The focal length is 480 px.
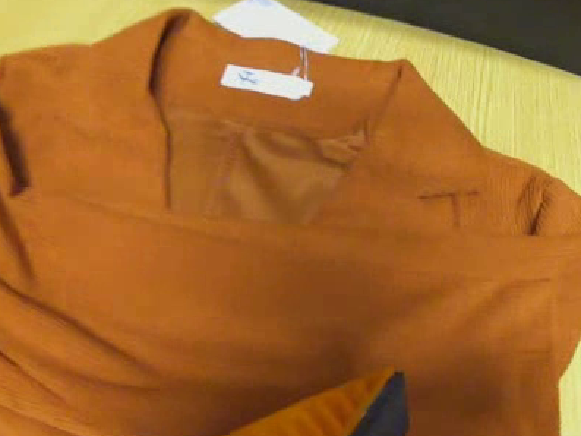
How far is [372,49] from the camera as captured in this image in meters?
0.327

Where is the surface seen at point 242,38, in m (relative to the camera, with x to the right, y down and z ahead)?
(-0.046, -0.139, 0.319)

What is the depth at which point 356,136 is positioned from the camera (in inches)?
12.07

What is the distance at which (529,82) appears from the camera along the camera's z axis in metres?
0.322

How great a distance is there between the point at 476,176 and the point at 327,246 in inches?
4.35

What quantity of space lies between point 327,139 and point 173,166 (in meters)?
0.104

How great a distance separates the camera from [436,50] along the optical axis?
1.079ft

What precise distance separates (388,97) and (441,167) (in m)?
0.066

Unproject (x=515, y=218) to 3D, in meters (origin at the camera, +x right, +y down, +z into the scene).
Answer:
(0.145, 0.001, 0.276)

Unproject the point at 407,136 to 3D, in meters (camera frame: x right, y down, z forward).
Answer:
(0.075, -0.060, 0.295)

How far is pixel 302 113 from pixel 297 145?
2.5cm

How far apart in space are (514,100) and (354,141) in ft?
0.434

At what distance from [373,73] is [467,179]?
0.105 metres

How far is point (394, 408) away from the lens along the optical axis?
0.130m

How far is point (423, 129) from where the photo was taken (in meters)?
0.294

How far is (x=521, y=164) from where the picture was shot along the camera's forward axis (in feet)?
0.931

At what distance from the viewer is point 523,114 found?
12.24 inches

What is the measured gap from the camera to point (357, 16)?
337mm
